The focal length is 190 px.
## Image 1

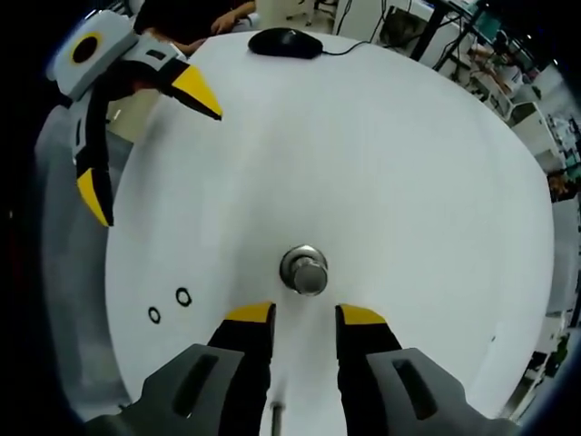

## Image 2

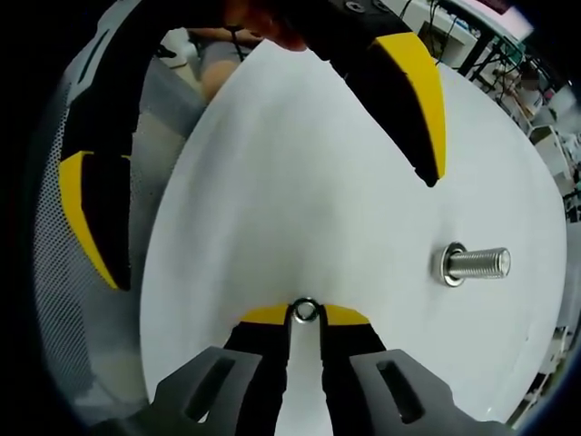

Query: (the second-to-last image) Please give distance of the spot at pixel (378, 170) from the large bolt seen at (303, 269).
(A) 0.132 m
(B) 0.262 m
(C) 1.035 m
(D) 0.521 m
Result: A
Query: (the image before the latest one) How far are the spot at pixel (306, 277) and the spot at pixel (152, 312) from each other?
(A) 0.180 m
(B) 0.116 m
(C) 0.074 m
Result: A
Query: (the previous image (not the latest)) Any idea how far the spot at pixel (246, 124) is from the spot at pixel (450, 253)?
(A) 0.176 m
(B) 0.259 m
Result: B
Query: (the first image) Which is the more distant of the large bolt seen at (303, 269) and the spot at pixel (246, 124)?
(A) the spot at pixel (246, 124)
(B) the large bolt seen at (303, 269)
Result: A
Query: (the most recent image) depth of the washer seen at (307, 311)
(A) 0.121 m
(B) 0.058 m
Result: A
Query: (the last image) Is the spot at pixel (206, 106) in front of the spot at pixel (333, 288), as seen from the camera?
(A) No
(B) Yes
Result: A
